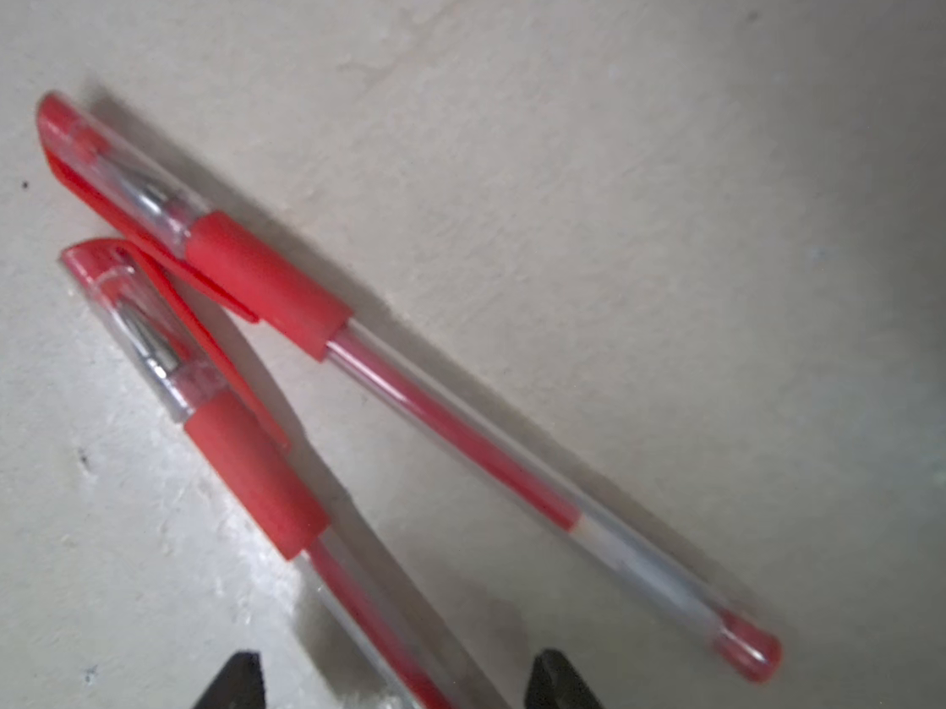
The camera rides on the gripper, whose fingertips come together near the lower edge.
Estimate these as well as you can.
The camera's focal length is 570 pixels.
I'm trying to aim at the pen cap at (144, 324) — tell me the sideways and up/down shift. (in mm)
47 to the left / 48 up
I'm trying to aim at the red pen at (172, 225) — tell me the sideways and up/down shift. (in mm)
40 to the left / 65 up
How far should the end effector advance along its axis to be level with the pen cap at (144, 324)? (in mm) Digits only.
34
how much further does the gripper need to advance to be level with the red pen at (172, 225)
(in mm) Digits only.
36
